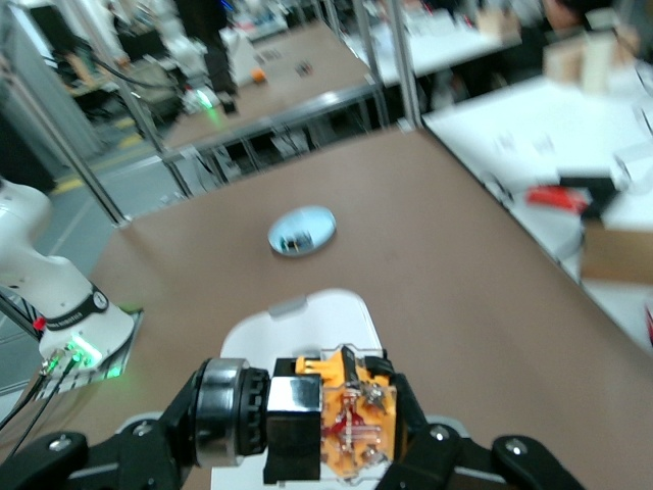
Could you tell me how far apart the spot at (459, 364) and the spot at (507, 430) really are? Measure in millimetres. 121 millimeters
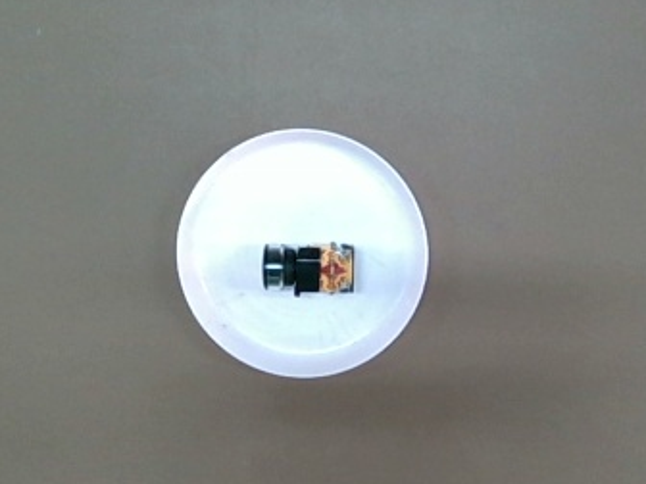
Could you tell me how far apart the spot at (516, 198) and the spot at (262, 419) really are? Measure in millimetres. 260 millimeters
